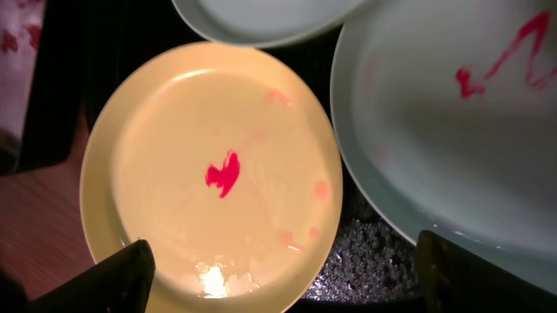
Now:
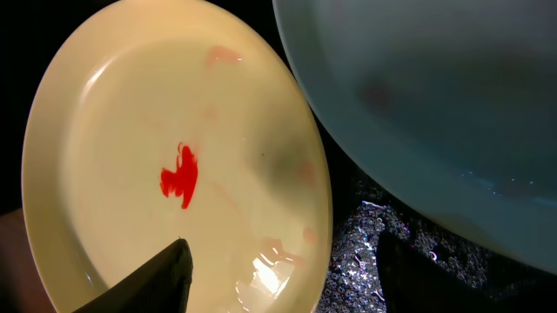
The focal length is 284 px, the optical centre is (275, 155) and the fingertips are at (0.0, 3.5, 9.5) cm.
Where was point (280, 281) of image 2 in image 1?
[285, 262]
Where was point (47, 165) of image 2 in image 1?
[108, 142]
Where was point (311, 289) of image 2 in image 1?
[309, 270]
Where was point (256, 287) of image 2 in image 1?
[265, 264]
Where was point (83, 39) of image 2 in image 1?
[173, 58]
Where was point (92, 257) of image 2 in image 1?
[125, 224]
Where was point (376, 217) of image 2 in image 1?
[359, 230]
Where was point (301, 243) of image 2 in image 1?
[307, 238]
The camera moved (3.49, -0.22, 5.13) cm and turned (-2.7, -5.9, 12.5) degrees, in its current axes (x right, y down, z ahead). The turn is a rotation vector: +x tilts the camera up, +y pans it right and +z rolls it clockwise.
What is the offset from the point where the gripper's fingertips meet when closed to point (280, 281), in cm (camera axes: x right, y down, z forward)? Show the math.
Same point in image 1: (285, 262)
Lens distortion: small
Without the rotation = (285, 262) rotated by (2.7, 5.9, -12.5) degrees = (335, 241)
Shift in x = 335 - 280 = 55 px
Pixels from centre = 335 - 275 = 60 px
Depth = (focal length * move right - pixels from centre * move ahead) / shift = (284 * 3.49 - 60 * 5.13) / 55 = (991.16 - 307.8) / 55 = 683.36 / 55 = 12.4 cm
Right of the camera = (x - centre x) * depth / focal length = (280 - 275) * 12.4 / 284 = 0.2 cm
Down from the camera = (y - centre y) * depth / focal length = (281 - 155) * 12.4 / 284 = 5.5 cm
From the fingertips = (right, down, depth) - fingertips = (0.2, 5.5, 12.4) - (0.0, 3.5, 9.5) = (0.2, 2.0, 2.9) cm
Would the fingertips close on that exact spot? no
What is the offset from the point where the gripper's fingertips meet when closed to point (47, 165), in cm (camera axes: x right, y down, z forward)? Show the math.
Same point in image 1: (108, 142)
Lens distortion: small
Without the rotation = (108, 142) rotated by (2.7, 5.9, -12.5) degrees = (145, 161)
Shift in x = 145 - 47 = 98 px
Pixels from centre = 145 - 275 = -130 px
Depth = (focal length * move right - pixels from centre * move ahead) / shift = (284 * 3.49 - (-130) * 5.13) / 98 = (991.16 - (-666.9)) / 98 = 1658.06 / 98 = 16.9 cm
Right of the camera: about -13.8 cm
Down from the camera: about 0.6 cm
From the fingertips = (right, down, depth) - fingertips = (-13.8, 0.6, 16.9) - (0.0, 3.5, 9.5) = (-13.8, -2.9, 7.4) cm
Would the fingertips close on that exact spot? no
